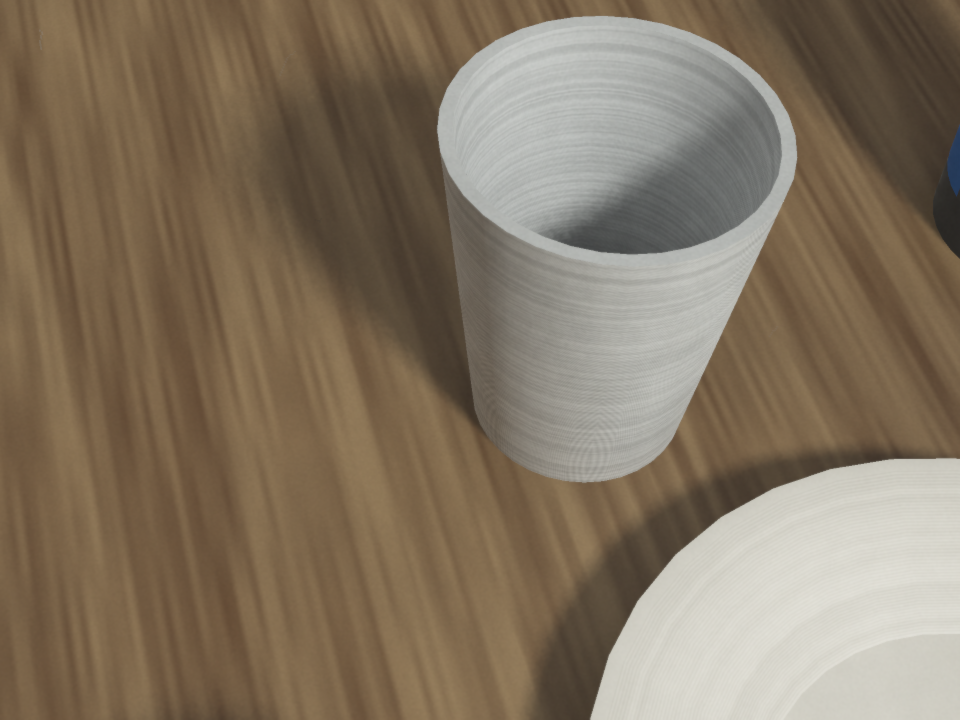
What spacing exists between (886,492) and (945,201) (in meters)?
0.103

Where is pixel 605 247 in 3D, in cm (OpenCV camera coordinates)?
(3.0, -2.7, 38.7)

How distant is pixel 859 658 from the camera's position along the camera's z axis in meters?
0.347

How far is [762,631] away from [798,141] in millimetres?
163

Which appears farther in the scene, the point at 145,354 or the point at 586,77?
the point at 145,354

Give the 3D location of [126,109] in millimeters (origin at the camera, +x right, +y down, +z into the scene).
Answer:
(-96, -68, 447)

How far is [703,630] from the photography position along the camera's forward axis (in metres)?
0.338

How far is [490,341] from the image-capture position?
0.345 meters

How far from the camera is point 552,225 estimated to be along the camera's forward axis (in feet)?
1.252

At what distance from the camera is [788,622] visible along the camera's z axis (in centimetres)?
34.5

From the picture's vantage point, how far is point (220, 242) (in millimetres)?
418

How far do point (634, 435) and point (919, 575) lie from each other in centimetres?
6.8

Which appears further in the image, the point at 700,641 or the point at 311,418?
the point at 311,418

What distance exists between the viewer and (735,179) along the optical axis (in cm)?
34.9

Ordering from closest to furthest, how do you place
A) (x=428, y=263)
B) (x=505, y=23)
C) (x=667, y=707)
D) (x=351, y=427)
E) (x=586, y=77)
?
(x=667, y=707)
(x=586, y=77)
(x=351, y=427)
(x=428, y=263)
(x=505, y=23)

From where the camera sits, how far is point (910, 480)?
1.180 feet

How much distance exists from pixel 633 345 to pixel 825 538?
0.215 feet
